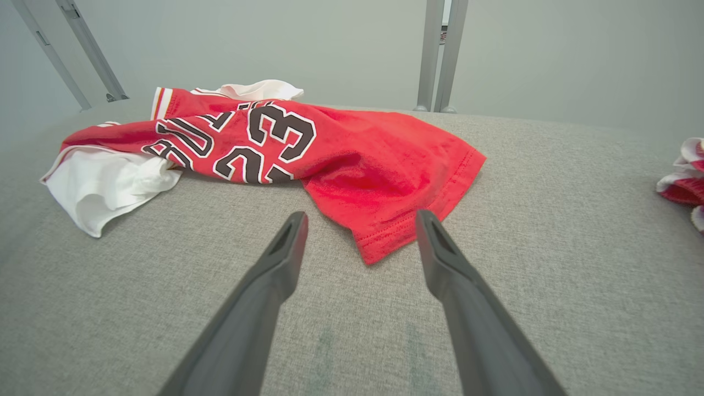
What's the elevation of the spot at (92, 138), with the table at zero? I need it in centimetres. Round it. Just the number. 3
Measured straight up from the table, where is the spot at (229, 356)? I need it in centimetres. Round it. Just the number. 10
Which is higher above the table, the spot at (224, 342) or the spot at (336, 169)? spot at (224, 342)
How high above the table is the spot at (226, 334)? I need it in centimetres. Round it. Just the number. 10
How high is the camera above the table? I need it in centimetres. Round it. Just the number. 16
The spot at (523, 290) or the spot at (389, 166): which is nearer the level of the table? spot at (523, 290)
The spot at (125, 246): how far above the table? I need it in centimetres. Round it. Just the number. 0
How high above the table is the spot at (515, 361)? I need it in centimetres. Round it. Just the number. 10
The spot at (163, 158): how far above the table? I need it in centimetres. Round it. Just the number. 2
